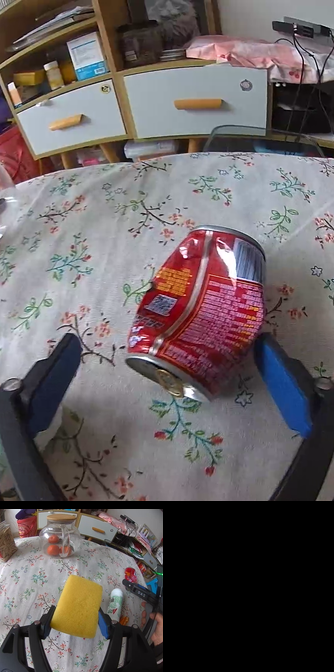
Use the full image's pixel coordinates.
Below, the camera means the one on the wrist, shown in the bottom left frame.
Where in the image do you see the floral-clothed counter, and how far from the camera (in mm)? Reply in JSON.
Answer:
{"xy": [15, 584], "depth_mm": 146}

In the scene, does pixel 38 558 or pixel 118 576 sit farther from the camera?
pixel 118 576

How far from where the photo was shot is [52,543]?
168 mm

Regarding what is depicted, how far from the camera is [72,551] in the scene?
22.9 cm

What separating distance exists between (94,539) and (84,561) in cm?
63.2

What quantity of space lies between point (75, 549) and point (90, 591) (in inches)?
7.60

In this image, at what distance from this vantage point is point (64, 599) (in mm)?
99

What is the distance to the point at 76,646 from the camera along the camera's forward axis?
0.132 m

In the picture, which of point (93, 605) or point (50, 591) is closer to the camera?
point (93, 605)

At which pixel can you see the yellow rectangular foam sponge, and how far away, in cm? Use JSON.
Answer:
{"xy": [78, 607], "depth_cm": 9.9}

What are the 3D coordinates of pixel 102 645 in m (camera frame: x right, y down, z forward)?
(0.055, 0.135, 0.149)

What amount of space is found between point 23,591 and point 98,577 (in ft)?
0.705

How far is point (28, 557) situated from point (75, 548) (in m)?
0.166

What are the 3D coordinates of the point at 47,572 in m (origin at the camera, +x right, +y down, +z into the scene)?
(-0.089, -0.049, 0.187)

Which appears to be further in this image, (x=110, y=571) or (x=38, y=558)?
(x=110, y=571)

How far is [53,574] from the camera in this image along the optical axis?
0.618 feet

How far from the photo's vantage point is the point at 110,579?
0.798 feet

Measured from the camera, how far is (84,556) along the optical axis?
0.814 feet

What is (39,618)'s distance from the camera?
13.7cm
